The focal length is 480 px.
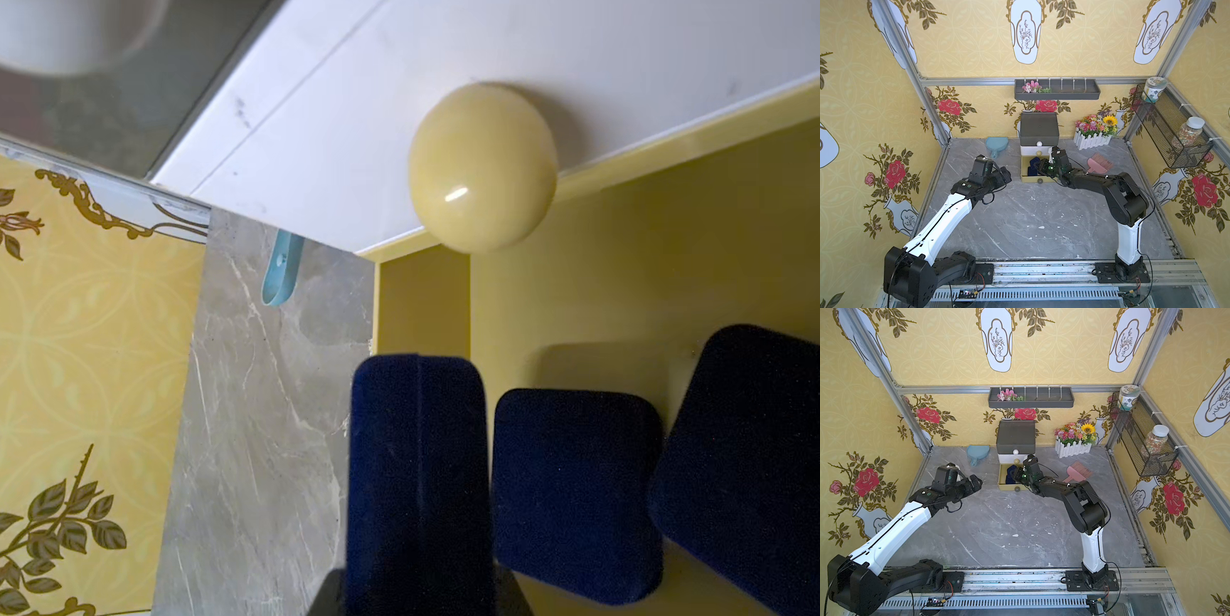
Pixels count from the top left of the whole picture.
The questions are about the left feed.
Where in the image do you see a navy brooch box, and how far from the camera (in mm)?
[415,518], 76 mm

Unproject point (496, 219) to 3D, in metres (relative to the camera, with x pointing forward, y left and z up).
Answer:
(0.087, -0.016, 0.015)

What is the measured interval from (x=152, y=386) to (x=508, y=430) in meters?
0.564

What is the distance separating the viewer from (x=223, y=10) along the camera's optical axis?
76 mm

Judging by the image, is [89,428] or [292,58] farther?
[89,428]

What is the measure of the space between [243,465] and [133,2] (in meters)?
0.405

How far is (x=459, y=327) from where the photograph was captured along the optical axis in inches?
8.81

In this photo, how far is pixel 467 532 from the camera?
7.6cm

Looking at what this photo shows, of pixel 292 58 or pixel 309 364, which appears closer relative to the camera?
pixel 292 58

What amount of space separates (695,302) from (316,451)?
0.247 meters

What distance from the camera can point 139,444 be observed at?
585mm

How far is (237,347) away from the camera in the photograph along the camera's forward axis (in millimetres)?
466

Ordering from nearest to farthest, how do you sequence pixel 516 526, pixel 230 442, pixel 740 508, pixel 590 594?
pixel 740 508 < pixel 590 594 < pixel 516 526 < pixel 230 442

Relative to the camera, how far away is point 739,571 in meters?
0.117

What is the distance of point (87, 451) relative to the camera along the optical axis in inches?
21.60

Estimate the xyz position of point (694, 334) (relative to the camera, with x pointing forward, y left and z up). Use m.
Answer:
(0.157, -0.093, -0.008)

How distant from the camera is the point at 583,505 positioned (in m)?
0.148

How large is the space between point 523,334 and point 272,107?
0.142m
